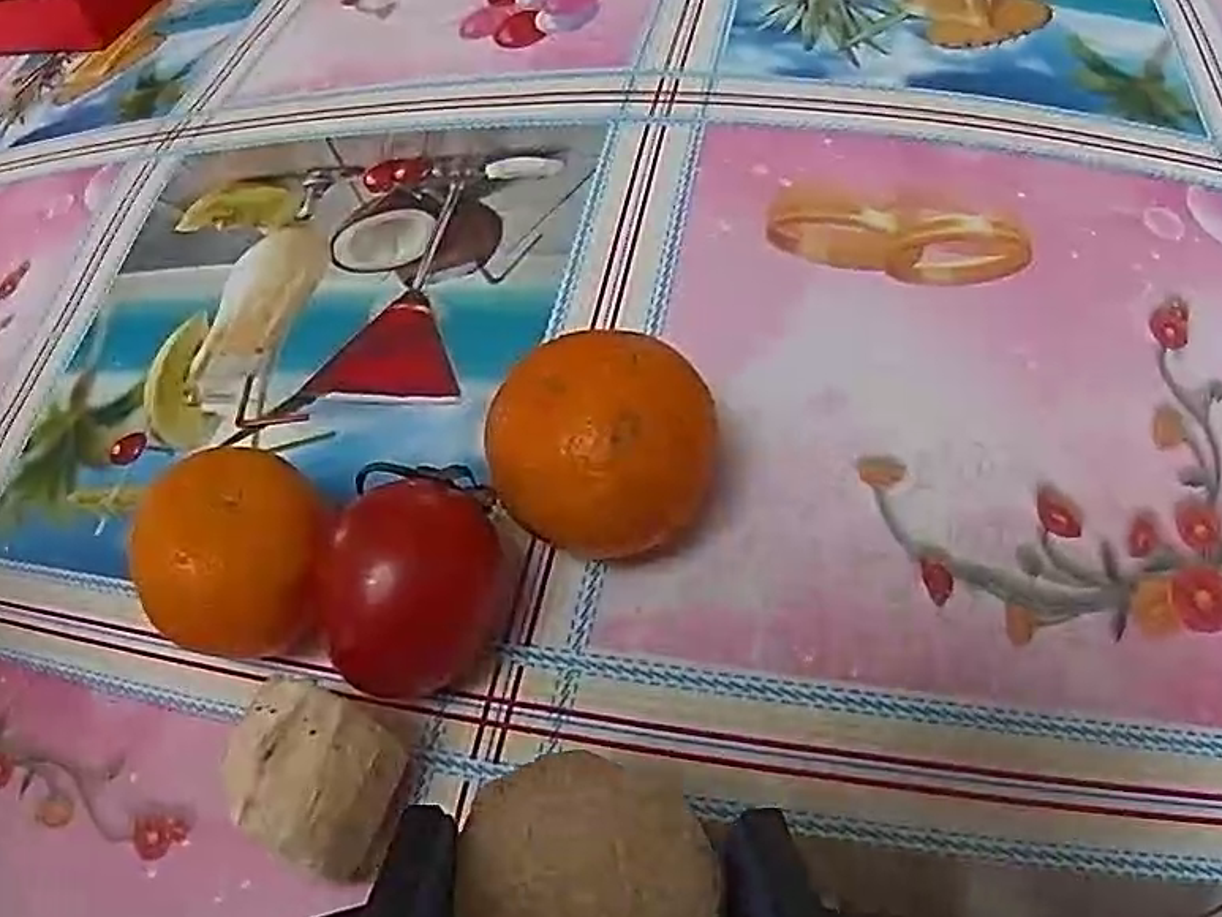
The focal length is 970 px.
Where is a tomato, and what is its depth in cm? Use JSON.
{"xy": [407, 585], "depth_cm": 13.4}
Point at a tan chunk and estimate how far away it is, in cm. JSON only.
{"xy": [316, 783], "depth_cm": 12.7}
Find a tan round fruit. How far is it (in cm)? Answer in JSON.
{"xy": [588, 883], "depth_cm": 10.8}
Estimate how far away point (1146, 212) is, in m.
0.17
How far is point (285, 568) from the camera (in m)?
0.14
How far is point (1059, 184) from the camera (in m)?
0.18
